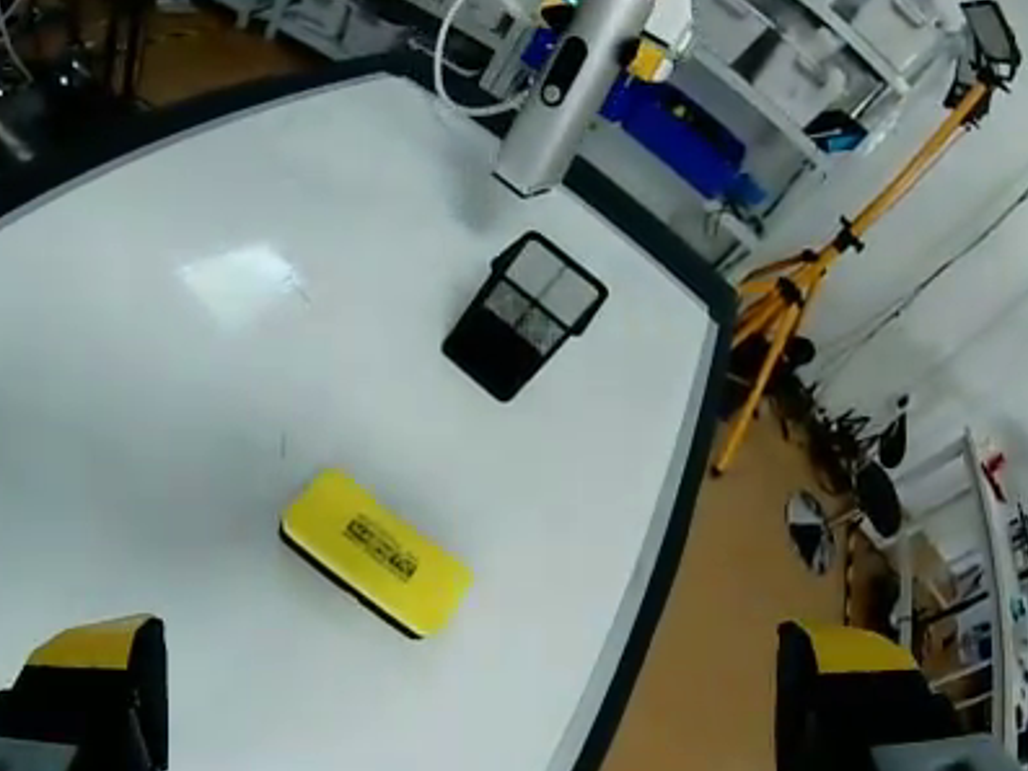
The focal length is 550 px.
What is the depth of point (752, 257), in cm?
191.7
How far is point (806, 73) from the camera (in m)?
1.27
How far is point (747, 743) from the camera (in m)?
1.21
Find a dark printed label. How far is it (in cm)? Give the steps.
Location: (379, 531)
Opposite edges: (353, 521), (411, 573)
Span in the image = sqrt((411 - 353)**2 + (573 - 521)**2) = 78 px
Physical span ~ 4.4 cm
Depth = focal length * physical span / span in the image = 550 * 4.4 / 78 = 31.0 cm
